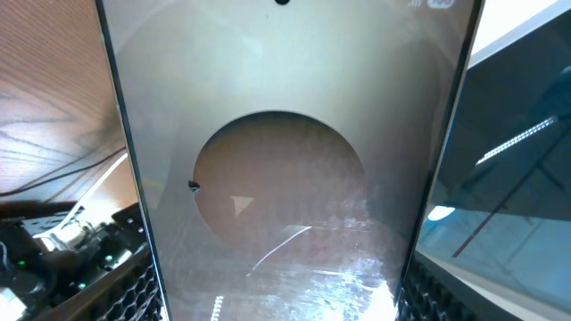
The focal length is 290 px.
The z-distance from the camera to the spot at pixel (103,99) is 17.7 in.
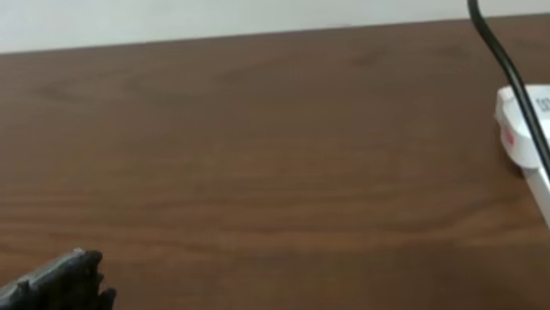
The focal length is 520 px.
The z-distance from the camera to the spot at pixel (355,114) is 17.5 in.
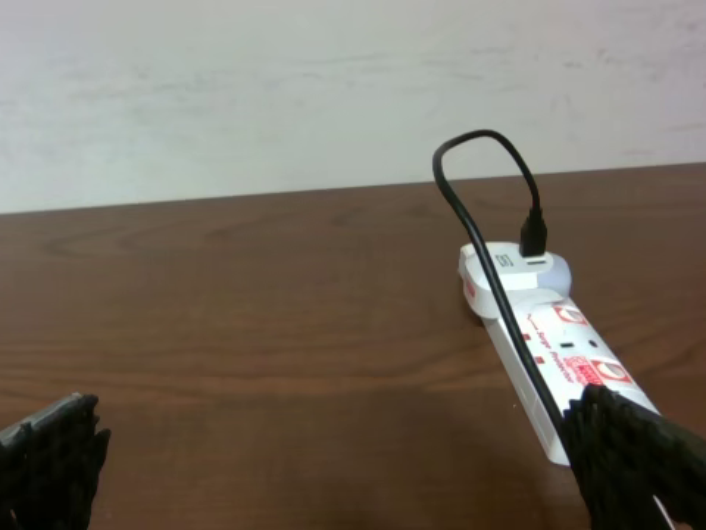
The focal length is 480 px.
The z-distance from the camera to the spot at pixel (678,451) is 2.8 in.
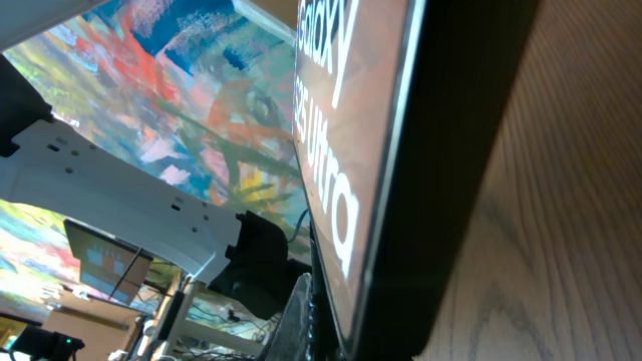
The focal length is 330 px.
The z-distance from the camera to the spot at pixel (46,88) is 41.0 in.
